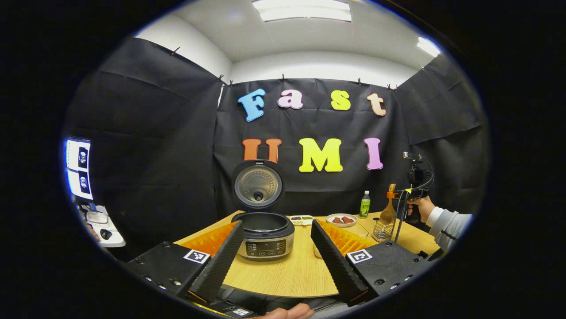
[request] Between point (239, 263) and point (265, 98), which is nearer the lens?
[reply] point (239, 263)
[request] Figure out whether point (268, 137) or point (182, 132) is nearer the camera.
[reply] point (182, 132)
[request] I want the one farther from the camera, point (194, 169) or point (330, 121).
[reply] point (330, 121)
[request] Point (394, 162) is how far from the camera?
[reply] ~92.0 cm
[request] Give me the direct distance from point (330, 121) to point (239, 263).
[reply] ~118.8 cm
